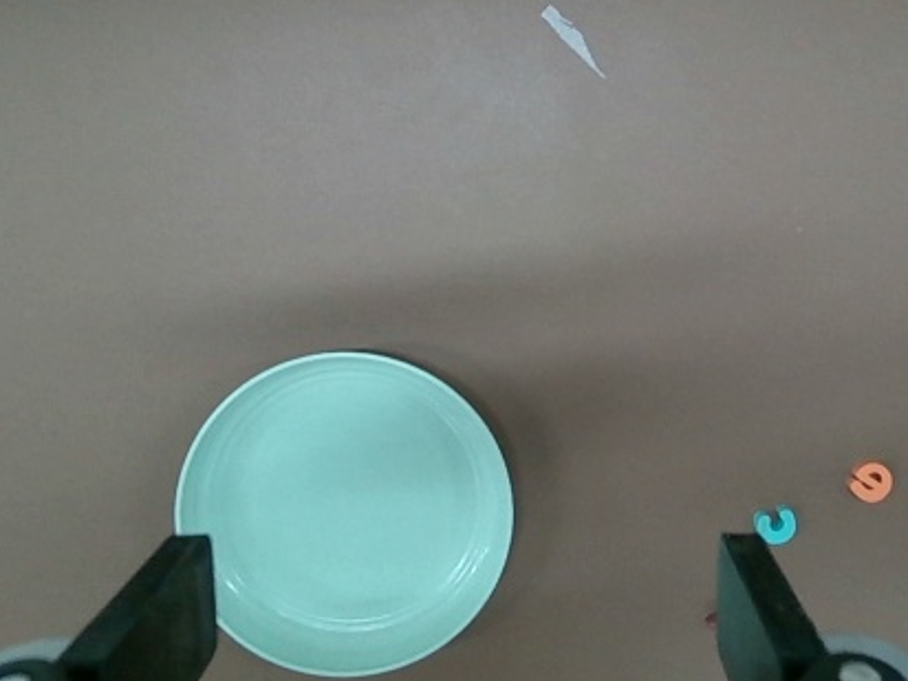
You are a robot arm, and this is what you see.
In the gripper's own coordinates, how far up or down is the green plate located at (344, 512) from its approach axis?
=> down: 5.6 inches
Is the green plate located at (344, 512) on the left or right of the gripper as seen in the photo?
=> left
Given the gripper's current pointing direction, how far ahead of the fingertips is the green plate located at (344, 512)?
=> 13.7 inches
